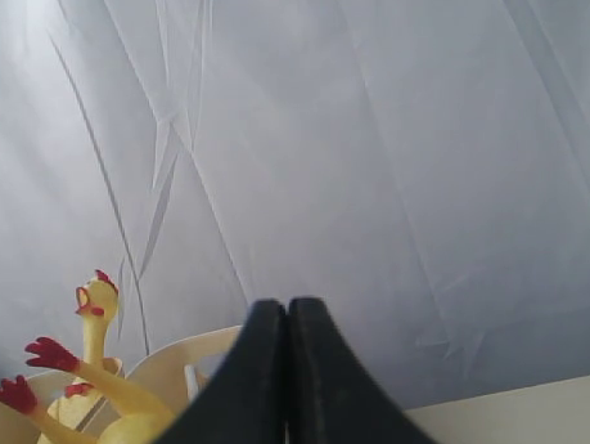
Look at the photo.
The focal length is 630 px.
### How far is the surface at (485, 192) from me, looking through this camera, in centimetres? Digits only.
78.7

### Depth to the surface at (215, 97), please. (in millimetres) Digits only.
795

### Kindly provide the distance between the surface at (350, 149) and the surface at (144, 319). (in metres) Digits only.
0.381

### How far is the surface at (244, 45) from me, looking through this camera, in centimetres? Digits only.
76.9

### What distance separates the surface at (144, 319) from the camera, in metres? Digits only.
0.908

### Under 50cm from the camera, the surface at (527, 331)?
Nope.

